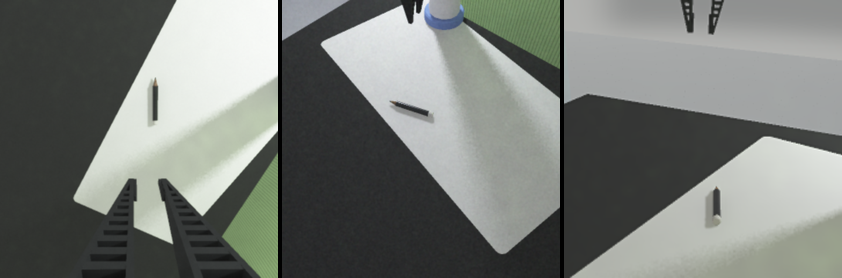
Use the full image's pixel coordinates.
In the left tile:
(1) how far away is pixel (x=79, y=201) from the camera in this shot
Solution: 41 cm
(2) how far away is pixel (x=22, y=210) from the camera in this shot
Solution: 42 cm
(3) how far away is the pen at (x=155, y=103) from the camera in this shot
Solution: 33 cm
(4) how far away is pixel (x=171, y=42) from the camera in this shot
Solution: 30 cm
